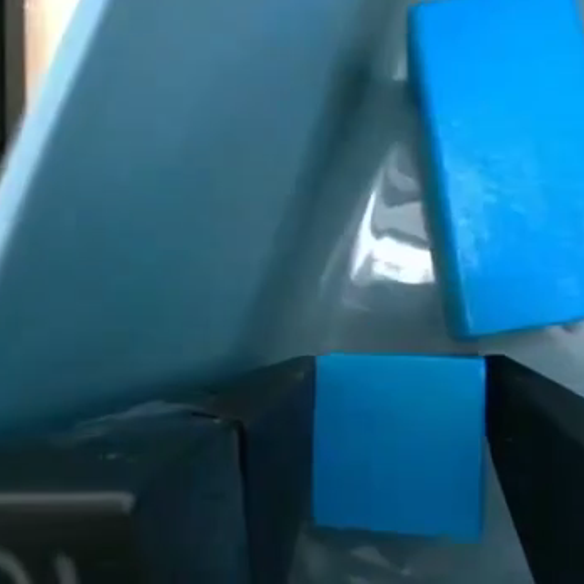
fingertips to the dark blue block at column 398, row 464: 1.8 centimeters.
